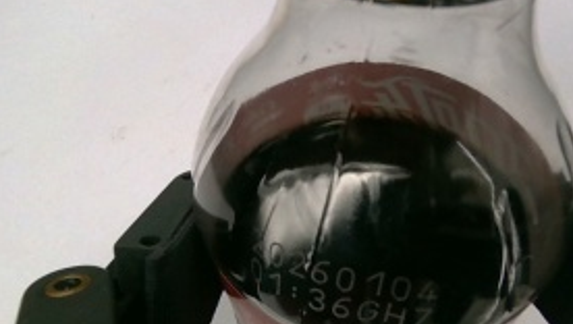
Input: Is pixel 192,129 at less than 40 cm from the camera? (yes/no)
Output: Yes.
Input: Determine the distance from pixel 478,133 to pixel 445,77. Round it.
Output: ~1 cm.
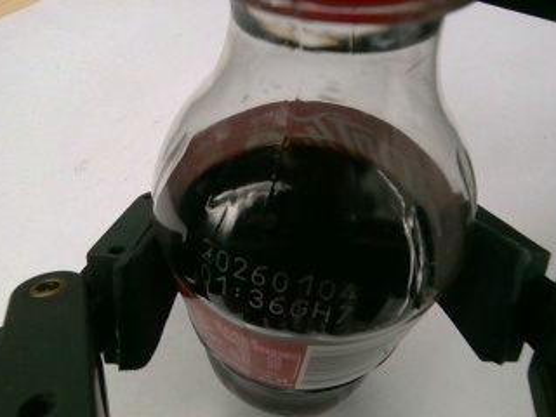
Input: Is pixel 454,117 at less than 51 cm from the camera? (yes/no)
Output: Yes.
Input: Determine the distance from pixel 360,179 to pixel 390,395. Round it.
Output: ~14 cm.
